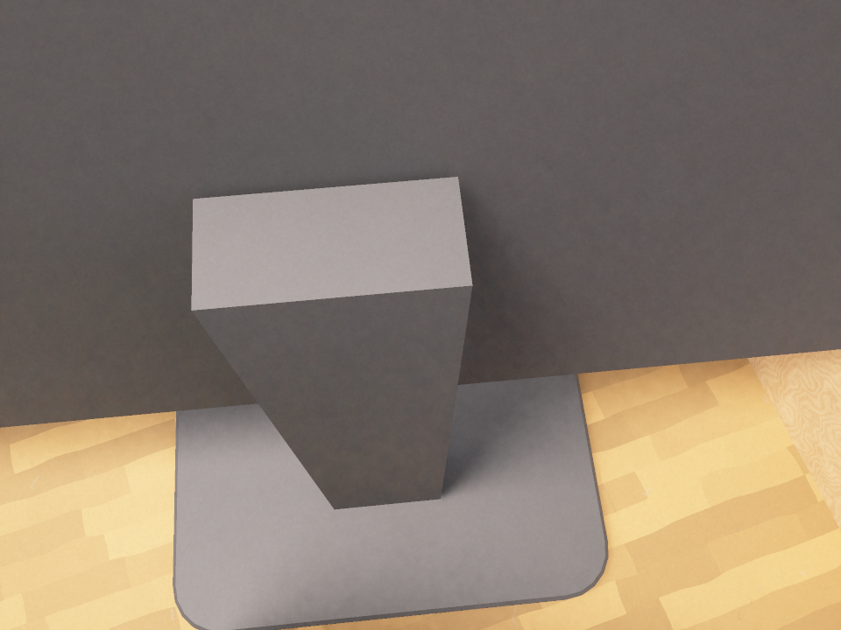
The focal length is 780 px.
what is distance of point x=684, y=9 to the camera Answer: about 12.6 centimetres
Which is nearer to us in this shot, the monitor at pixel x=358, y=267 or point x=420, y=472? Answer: the monitor at pixel x=358, y=267
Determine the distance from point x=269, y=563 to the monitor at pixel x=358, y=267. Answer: about 28.0 centimetres
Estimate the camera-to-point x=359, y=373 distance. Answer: about 19.8 centimetres
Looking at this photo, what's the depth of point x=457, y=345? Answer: about 18.6 centimetres
